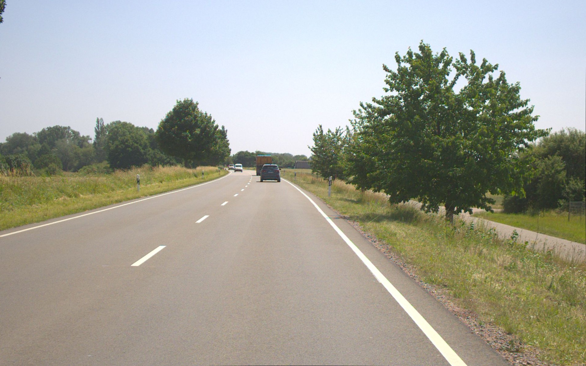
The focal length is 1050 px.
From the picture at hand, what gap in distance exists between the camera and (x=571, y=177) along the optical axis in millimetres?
55373

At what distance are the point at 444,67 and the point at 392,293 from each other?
67.8 feet

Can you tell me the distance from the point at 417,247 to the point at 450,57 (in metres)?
13.3

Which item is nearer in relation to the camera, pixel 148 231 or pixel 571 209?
pixel 148 231

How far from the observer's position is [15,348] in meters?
8.66

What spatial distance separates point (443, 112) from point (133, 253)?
54.3ft

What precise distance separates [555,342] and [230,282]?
515 cm

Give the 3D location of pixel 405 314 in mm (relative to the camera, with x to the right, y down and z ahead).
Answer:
(1169, 1377, 10728)

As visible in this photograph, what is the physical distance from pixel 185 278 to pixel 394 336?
16.4 ft

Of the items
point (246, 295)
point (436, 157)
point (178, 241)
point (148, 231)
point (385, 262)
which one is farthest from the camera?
point (436, 157)

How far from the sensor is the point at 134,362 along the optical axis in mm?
8054

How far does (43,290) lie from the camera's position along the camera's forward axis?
492 inches

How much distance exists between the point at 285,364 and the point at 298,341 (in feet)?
3.55

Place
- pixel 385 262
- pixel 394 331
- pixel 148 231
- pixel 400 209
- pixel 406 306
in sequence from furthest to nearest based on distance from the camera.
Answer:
pixel 400 209 > pixel 148 231 > pixel 385 262 > pixel 406 306 > pixel 394 331

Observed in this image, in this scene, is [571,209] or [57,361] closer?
[57,361]

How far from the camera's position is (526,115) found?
102 ft

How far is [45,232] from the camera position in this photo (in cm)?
2250

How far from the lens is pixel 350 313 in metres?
10.8

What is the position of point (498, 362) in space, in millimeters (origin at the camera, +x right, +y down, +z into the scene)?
(1596, 1402, 8050)

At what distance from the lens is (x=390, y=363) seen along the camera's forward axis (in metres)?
8.17

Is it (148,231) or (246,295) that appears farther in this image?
(148,231)

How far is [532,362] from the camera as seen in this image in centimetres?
831

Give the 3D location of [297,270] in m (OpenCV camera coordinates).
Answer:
(0.09, 1.31, 15.08)
